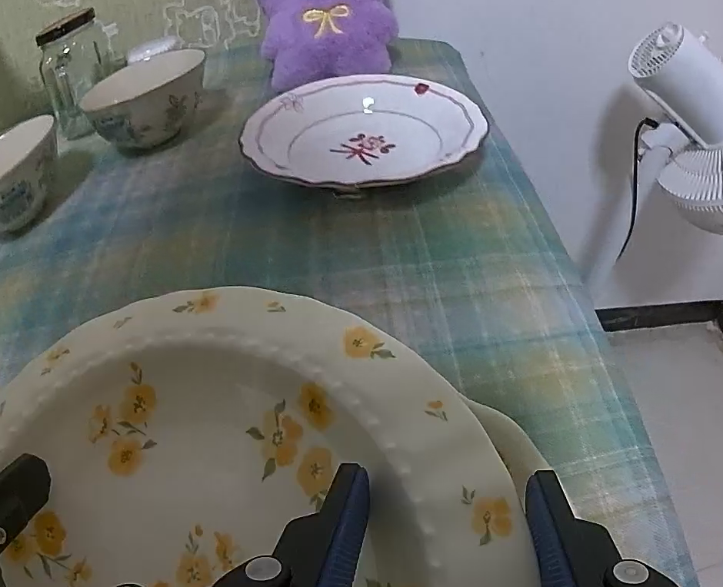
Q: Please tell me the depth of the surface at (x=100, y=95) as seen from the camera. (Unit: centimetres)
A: I'd estimate 37.7 cm.
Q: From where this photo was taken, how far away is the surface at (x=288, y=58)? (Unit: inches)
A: Approximately 16.5 in.
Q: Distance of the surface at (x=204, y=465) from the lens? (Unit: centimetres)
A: I'd estimate 14.4 cm.
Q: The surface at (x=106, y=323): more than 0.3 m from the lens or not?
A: no
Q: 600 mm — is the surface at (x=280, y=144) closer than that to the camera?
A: yes
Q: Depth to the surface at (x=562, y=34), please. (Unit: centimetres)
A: Somewhere near 53.6 cm.
